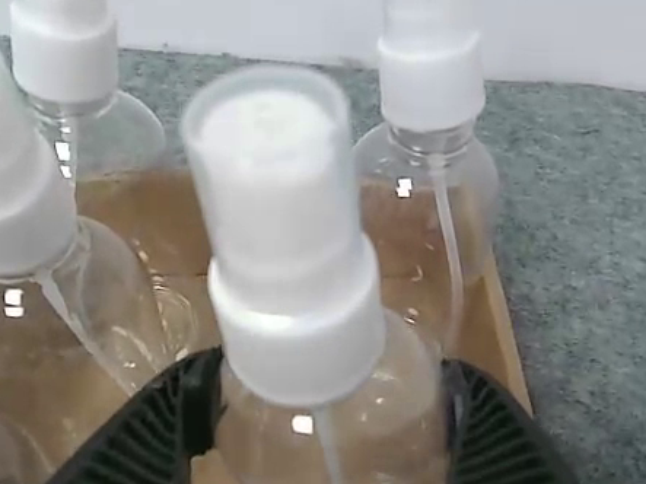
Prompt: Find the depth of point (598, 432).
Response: 21.1 centimetres.

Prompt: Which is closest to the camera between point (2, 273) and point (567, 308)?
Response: Point (2, 273).

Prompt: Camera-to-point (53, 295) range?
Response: 12.5 centimetres.

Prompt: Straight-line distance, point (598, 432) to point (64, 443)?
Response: 16.7 centimetres.

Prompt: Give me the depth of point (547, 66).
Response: 32.6 centimetres.

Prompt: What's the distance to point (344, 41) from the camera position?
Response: 34.1 centimetres.

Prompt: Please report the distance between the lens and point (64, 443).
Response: 20.0 centimetres.

